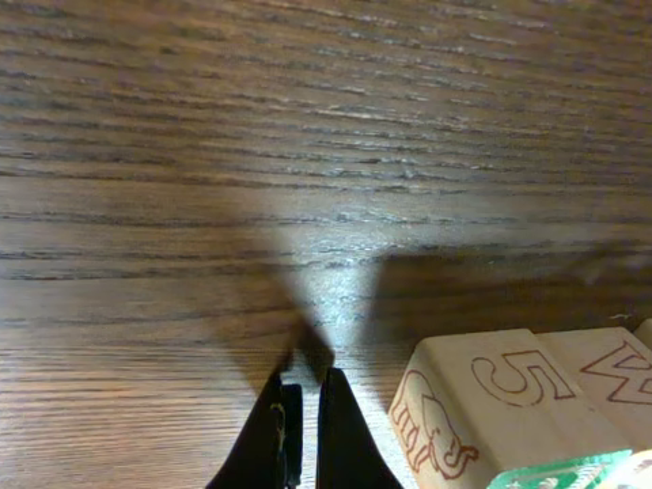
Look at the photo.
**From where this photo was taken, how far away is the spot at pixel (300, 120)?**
6.2 centimeters

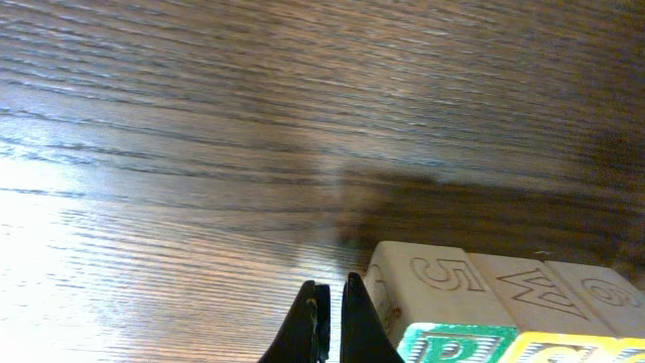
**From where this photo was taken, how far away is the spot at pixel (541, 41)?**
7.9 centimeters

